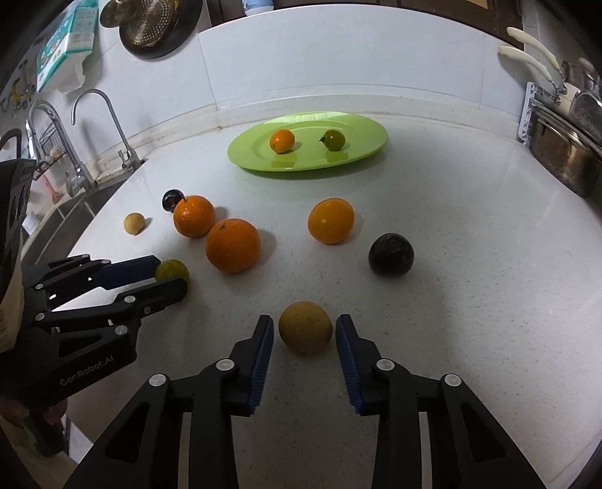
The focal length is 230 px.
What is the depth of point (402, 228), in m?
0.18
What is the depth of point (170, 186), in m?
0.29
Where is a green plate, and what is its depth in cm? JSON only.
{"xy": [249, 151], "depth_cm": 28.1}
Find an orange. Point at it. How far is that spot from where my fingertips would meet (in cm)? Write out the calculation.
Where the fingertips would meet: at (306, 322), depth ≈ 12.9 cm
Orange: at (233, 246), depth ≈ 14.7 cm
Ahead = object depth - fingertip depth = 14.7 - 12.9 = 1.8 cm
Right of the fingertips ≈ -4.8 cm
Down from the fingertips ≈ -4.4 cm
Straight-line distance = sqrt(ahead^2 + right^2 + down^2) = sqrt(1.8^2 + (-4.8)^2 + (-4.4)^2) = 6.8 cm
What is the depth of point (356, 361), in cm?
8.0
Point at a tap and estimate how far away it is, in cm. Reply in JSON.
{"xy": [132, 162], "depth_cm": 40.3}
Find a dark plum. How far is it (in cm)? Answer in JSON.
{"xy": [391, 252], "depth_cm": 13.4}
